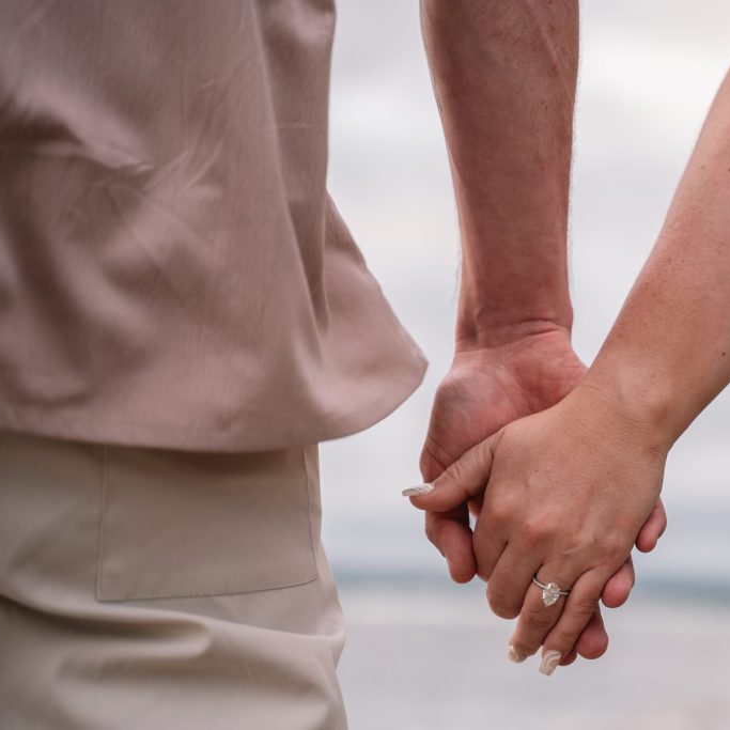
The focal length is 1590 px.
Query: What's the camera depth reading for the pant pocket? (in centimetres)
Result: Looks like 88.0cm.
